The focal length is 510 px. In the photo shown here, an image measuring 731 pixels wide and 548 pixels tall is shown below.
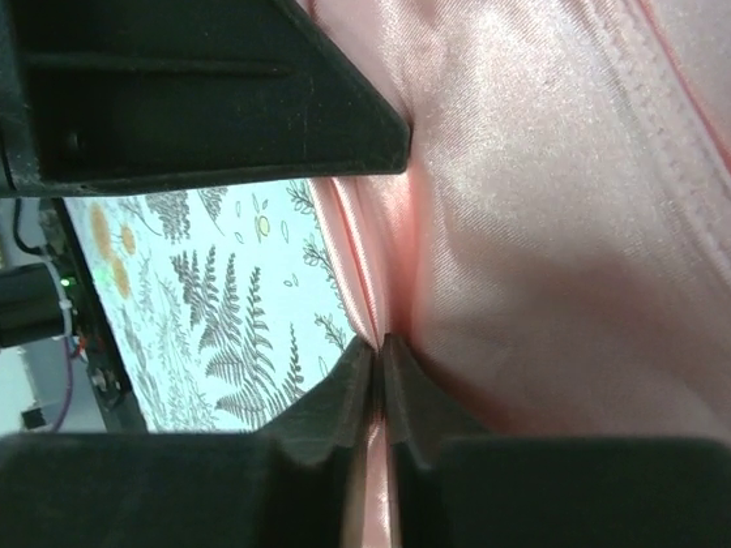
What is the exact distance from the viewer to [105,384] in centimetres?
41.4

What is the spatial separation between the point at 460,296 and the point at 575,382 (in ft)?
0.107

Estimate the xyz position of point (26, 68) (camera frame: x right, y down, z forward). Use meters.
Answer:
(-0.056, -0.034, 0.086)

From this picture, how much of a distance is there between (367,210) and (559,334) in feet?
0.194

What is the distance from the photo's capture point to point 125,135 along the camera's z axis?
0.100m

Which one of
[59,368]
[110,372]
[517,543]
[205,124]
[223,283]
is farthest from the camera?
[59,368]

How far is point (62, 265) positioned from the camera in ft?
1.369

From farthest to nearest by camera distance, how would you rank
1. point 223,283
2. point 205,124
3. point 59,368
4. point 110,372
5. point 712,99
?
1. point 59,368
2. point 110,372
3. point 223,283
4. point 205,124
5. point 712,99

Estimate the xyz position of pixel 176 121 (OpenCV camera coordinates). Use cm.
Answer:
(-3.8, -3.0, 10.3)

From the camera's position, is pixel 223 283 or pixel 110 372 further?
pixel 110 372

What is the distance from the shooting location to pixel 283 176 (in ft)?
0.379

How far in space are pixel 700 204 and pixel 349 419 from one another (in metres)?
0.071

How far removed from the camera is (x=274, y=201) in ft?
0.623

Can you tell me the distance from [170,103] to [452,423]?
0.263 feet

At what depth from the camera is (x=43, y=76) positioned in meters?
0.088

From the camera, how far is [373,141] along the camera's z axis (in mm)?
120

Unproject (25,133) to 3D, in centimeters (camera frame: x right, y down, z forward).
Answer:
(-5.7, -2.4, 8.8)

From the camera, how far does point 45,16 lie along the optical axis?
0.287ft

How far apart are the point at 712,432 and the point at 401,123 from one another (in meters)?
0.092

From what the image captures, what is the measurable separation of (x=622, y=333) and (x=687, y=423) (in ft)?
0.069

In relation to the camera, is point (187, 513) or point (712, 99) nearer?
point (187, 513)

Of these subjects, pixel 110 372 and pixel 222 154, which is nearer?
pixel 222 154

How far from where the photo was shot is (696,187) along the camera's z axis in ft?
0.284
